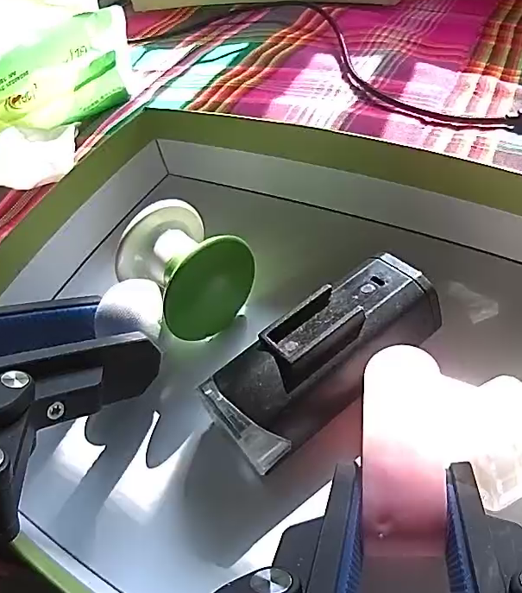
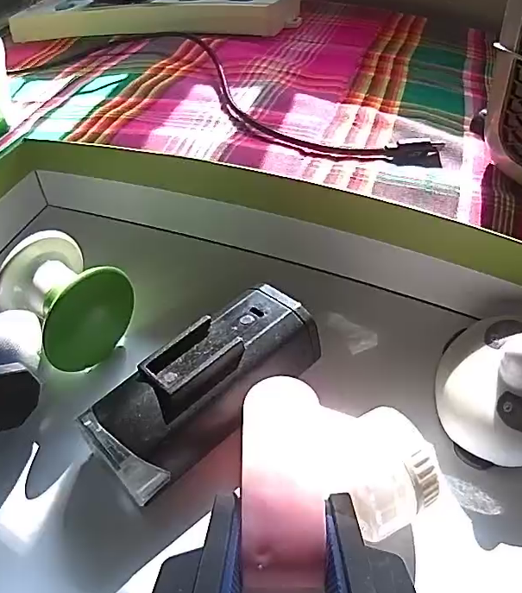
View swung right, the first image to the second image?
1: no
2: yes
2

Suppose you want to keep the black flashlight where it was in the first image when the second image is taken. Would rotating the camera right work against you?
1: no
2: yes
2

